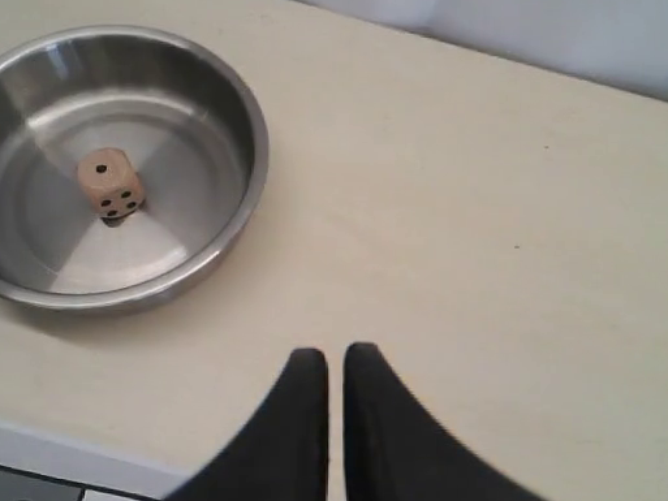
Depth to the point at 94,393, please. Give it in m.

0.319 metres

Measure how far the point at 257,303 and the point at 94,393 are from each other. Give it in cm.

9.3 centimetres

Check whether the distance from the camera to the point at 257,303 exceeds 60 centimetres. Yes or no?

no

